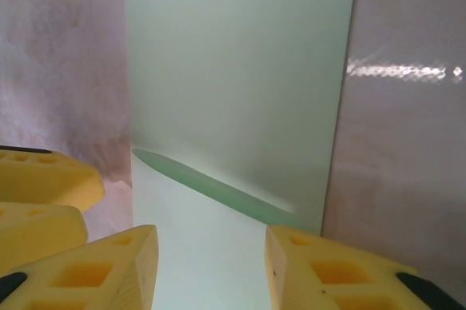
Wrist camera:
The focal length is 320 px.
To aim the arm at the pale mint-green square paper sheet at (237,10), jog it 0.8 cm right and 6.1 cm up.
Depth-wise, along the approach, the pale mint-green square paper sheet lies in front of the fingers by 3.3 cm.
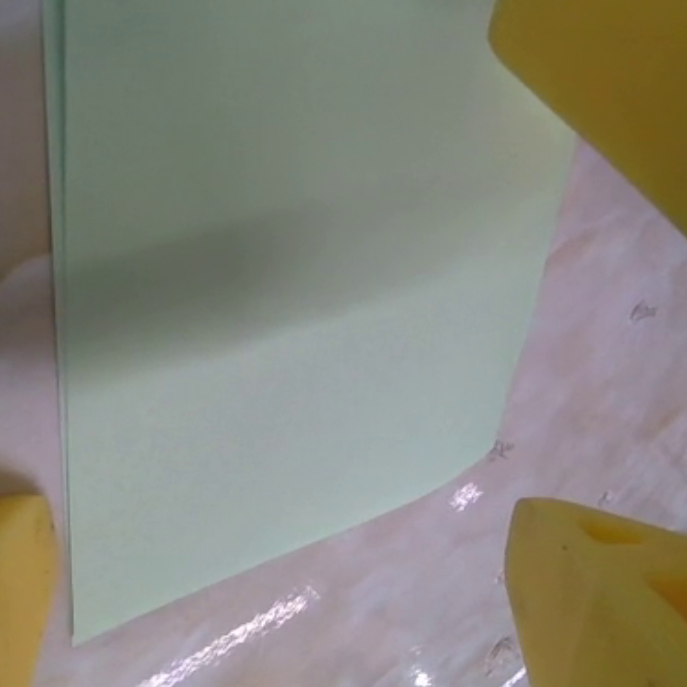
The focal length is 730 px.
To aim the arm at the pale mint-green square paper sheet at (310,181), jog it 0.4 cm right and 3.9 cm up.
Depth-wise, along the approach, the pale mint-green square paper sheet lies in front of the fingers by 2.3 cm.
